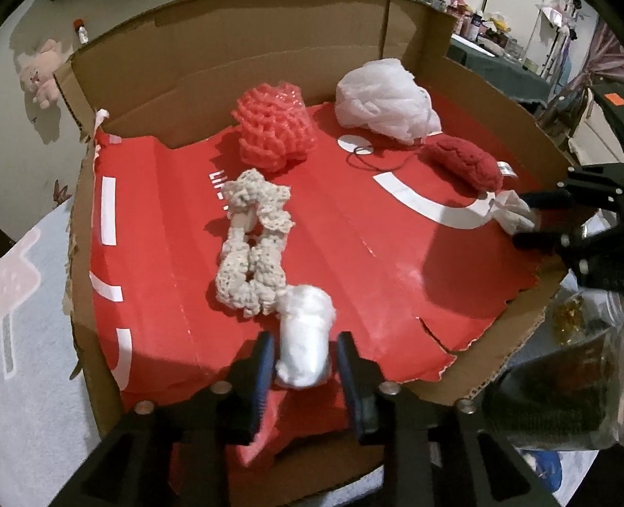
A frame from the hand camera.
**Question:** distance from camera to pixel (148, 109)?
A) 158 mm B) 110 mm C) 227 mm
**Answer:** A) 158 mm

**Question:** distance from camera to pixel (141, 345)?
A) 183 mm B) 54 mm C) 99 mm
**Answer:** C) 99 mm

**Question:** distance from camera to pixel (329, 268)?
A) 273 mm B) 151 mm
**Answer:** B) 151 mm

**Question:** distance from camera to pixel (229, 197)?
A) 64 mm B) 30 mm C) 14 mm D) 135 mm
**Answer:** D) 135 mm

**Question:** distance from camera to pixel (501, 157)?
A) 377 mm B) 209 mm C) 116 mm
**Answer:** B) 209 mm

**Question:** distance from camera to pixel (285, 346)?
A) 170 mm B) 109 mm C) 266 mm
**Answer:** B) 109 mm

